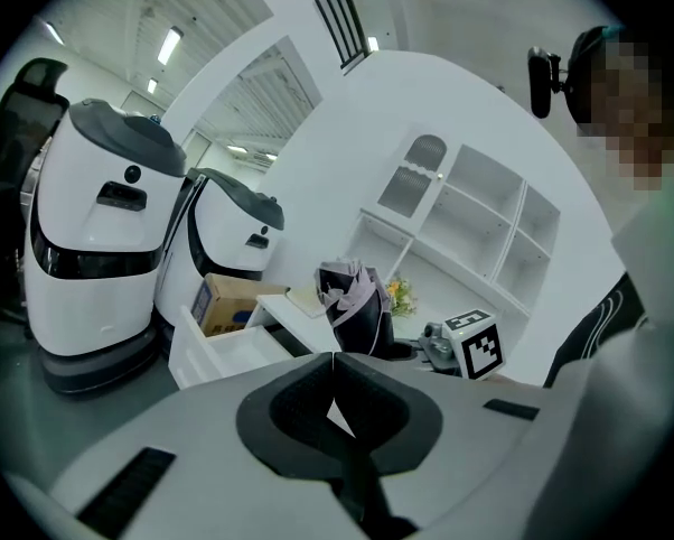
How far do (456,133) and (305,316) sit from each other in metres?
1.600

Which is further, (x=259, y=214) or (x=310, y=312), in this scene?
(x=259, y=214)

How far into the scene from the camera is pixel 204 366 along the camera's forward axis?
0.252m

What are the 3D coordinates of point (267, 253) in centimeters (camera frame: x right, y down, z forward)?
(-45.0, -10.6, 103.7)

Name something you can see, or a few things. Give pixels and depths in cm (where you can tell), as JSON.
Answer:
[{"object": "umbrella", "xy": [354, 307]}, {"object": "drawer", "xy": [214, 341], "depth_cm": 40.5}]

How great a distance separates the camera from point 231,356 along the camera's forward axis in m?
0.470

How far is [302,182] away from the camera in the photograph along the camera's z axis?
1304 millimetres

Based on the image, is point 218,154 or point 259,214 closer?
point 259,214

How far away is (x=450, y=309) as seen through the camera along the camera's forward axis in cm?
89.0

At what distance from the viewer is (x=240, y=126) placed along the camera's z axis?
323.3 centimetres

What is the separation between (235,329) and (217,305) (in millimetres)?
203

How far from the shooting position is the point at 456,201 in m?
0.786

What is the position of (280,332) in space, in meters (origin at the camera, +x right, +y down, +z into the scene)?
(-0.278, 0.308, 0.781)

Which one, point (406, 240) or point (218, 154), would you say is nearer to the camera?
point (406, 240)

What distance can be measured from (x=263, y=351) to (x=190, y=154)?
7300 mm

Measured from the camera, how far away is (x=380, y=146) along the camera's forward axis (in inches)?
43.68

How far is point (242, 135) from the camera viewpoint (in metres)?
3.755

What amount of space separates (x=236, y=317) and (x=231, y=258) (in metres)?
0.325
